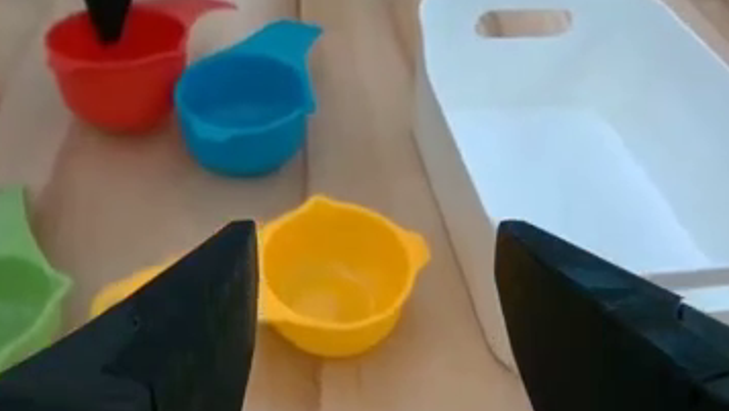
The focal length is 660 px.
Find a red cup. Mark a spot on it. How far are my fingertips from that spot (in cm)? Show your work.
Where the fingertips would meet: pixel (387, 246), depth ≈ 10.9 cm
Red cup: pixel (117, 66), depth ≈ 35.5 cm
Ahead = object depth − fingertip depth = 35.5 − 10.9 = 24.6 cm
Right of the fingertips ≈ -12.1 cm
Down from the fingertips ≈ -5.4 cm
Straight-line distance = √(ahead² + right² + down²) = √(24.6² + (-12.1)² + (-5.4)²) = 27.9 cm
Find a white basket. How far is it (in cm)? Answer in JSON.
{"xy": [636, 148], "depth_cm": 38.9}
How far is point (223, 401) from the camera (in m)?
0.081
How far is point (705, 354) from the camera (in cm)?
6.3
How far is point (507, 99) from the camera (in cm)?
41.7
